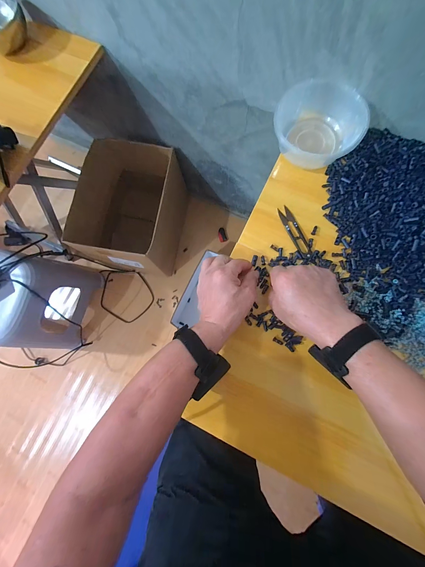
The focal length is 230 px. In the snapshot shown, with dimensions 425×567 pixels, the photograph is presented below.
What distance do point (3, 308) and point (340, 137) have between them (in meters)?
0.925

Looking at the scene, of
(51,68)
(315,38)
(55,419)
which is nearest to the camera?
(315,38)

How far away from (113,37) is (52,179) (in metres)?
0.447

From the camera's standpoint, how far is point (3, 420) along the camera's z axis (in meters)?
0.947

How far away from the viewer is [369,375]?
24.5 cm

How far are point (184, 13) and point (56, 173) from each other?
91.4 centimetres

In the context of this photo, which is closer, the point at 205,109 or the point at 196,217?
the point at 205,109

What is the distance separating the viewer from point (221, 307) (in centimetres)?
32.2

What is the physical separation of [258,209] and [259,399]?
1.047 feet

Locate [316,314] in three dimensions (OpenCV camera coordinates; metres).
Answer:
(0.128, 0.038, 0.286)

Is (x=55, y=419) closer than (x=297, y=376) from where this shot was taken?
No

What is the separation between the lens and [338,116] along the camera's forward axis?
1.319 ft

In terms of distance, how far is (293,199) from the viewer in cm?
41.6

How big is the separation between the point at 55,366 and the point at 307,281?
1023 mm

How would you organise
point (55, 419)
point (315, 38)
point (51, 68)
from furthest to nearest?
point (55, 419), point (51, 68), point (315, 38)

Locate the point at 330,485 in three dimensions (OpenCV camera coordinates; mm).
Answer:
(172, 295, 340)

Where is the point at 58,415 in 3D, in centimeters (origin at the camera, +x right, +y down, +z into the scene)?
(-59.9, 51.2, 90.5)

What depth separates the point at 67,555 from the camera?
17.5 cm

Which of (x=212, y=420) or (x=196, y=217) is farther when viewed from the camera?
(x=196, y=217)

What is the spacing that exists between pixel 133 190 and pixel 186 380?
0.855 meters

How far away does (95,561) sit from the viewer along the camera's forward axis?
0.616ft

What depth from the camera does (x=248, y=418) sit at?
367 millimetres

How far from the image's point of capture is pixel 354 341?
25.9cm
